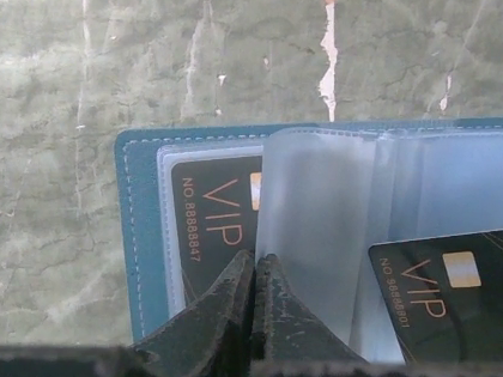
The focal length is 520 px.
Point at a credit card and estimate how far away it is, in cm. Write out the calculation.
Position in the image: (214, 184)
Endpoints: (178, 233), (255, 226)
Apparent size = √((255 - 178)² + (233 - 226)²) = 77 px
Actual size ≈ 2.2 cm
Depth = focal length · actual size / apparent size = 520 · 2.2 / 77 = 14.9 cm
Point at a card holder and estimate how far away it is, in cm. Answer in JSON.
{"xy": [363, 188], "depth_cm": 15.4}
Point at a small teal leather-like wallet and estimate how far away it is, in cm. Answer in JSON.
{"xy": [307, 193], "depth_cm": 15.0}
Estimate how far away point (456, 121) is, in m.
0.16
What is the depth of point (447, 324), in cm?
14.7
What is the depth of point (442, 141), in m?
0.15
